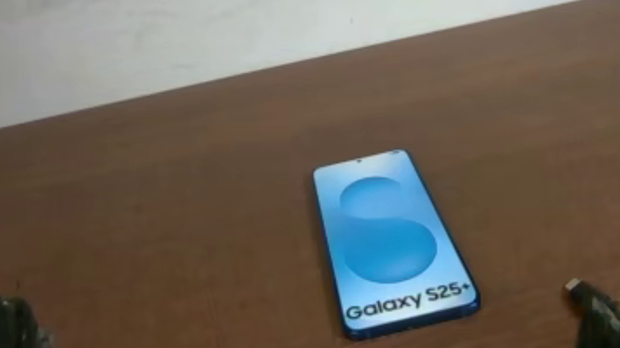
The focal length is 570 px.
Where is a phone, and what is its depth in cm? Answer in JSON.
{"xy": [404, 282], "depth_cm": 31.5}
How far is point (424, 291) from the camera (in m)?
0.308
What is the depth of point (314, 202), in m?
0.407
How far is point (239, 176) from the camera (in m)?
0.454
